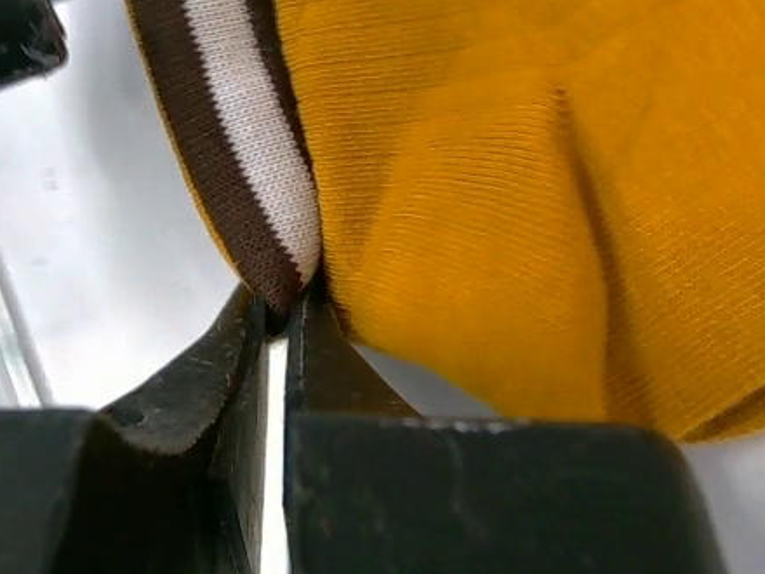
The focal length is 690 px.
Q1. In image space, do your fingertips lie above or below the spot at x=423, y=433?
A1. The fingertips appear above the spot at x=423, y=433 in the frame.

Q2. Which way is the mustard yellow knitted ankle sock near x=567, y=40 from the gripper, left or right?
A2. Should be right.

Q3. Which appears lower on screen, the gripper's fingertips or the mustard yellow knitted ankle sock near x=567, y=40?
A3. The gripper's fingertips are lower in the 2D image.

